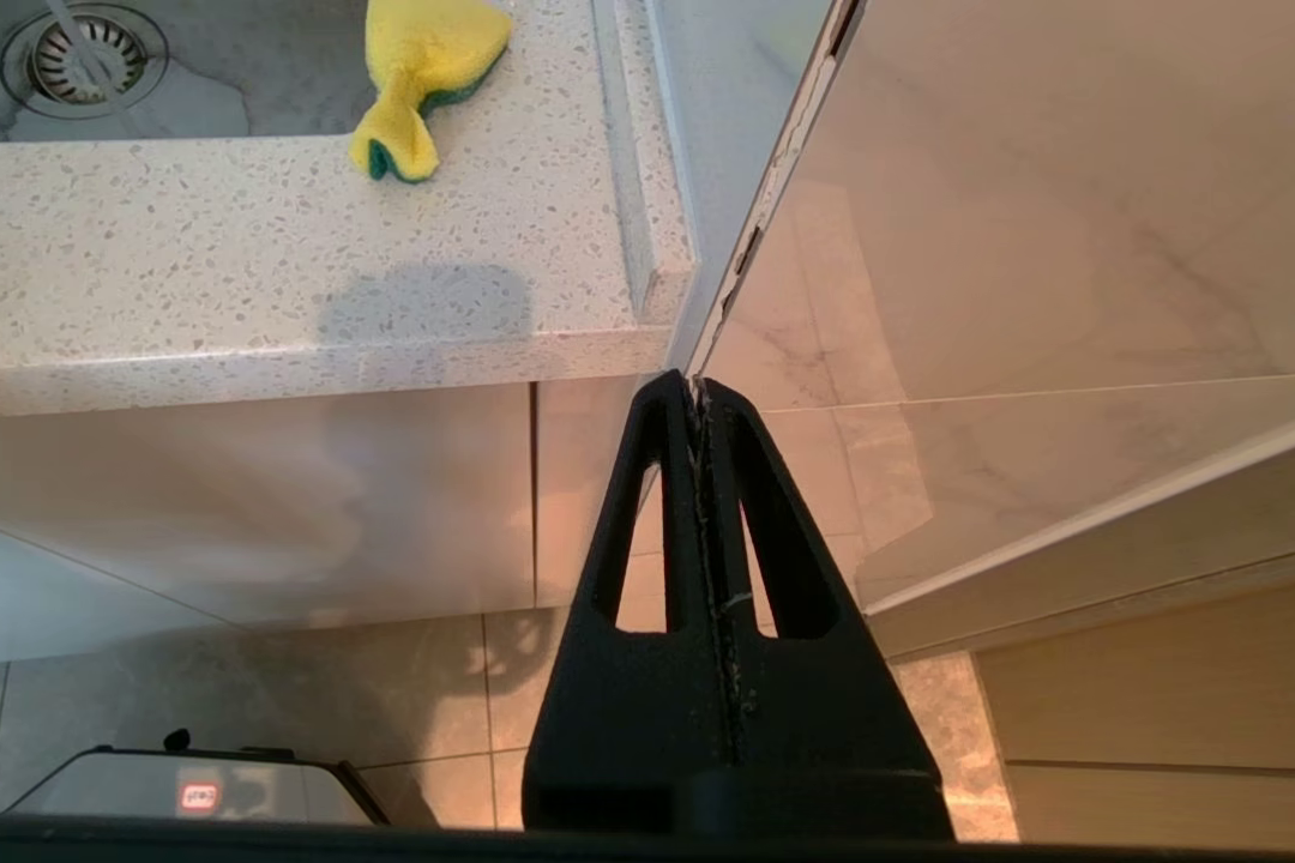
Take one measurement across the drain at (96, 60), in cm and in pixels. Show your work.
Real size ≈ 8.3 cm
Endpoints: (31, 60), (146, 60)
Apparent size = 146 - 31 = 115 px
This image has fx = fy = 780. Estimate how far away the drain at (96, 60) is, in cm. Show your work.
Depth = focal length · real size / apparent size = 780 · 8.3 / 115 = 56.3 cm
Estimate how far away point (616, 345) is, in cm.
31.1
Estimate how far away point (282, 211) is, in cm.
30.5
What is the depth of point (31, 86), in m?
0.574
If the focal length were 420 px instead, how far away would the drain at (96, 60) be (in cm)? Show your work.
Depth = focal length · real size / apparent size = 420 · 8.3 / 115 = 30.3 cm
